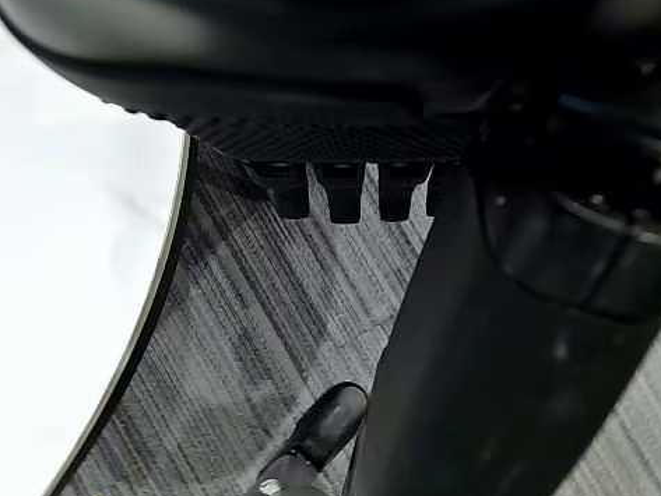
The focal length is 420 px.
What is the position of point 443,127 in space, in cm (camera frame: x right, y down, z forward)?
(1.7, -1.8, 6.3)

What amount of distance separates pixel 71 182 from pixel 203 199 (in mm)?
399

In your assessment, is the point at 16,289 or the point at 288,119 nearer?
the point at 288,119

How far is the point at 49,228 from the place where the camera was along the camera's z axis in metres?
0.249

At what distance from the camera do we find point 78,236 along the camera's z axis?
0.248 m

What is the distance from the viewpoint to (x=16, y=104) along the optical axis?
10.36 inches

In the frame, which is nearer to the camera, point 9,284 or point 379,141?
point 379,141

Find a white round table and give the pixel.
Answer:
(23, 274)

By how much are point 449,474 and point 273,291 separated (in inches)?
22.77

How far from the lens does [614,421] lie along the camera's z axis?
577 millimetres

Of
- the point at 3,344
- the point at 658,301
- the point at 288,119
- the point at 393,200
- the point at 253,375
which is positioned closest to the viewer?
the point at 658,301

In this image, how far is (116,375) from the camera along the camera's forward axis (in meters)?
0.233

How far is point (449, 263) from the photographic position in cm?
5.4

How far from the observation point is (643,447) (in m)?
0.569

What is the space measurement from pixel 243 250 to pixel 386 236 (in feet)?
0.693

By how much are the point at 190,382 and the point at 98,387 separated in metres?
0.401

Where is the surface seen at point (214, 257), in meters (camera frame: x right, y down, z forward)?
(-0.166, 0.016, 0.636)

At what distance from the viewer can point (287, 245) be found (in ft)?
2.092
